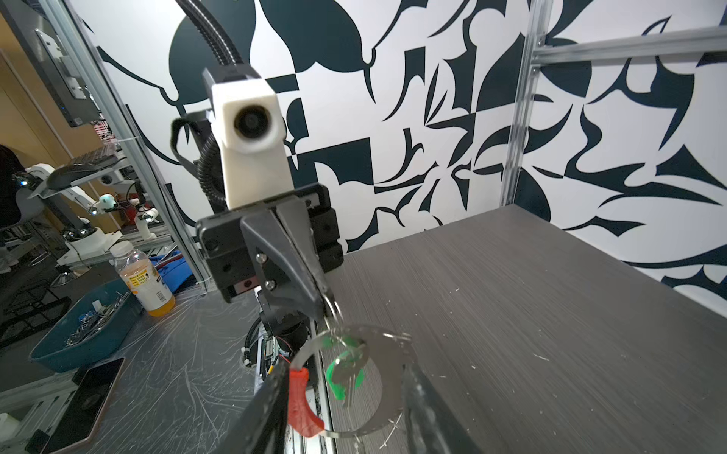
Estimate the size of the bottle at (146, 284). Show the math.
Physical size ≈ 20.2 cm
Edge pixels: (117, 243), (167, 312)
Size in the image = sqrt((167 - 117)^2 + (312 - 243)^2) = 85 px
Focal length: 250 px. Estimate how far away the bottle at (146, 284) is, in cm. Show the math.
Depth = focal length * physical size / size in the image = 250 * 20.2 / 85 = 59.4 cm
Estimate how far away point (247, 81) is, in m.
0.146
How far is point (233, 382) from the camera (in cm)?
49.0
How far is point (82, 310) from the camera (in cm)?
67.7
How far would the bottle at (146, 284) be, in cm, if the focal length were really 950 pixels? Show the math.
Depth = focal length * physical size / size in the image = 950 * 20.2 / 85 = 225.8 cm
